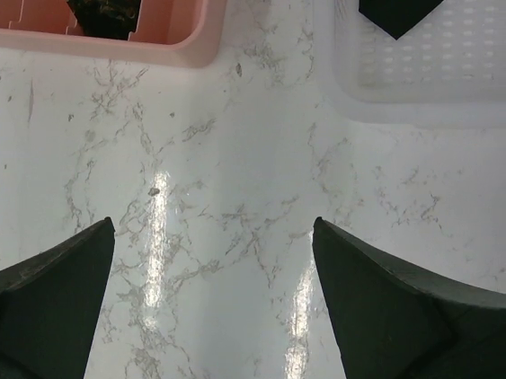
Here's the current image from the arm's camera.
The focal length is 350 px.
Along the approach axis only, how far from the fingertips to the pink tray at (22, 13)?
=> 246 mm forward.
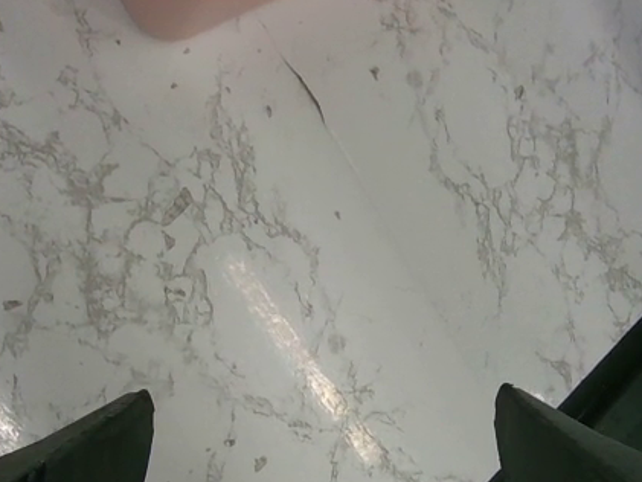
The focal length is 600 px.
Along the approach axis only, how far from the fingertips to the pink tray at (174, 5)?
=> 224 mm forward.
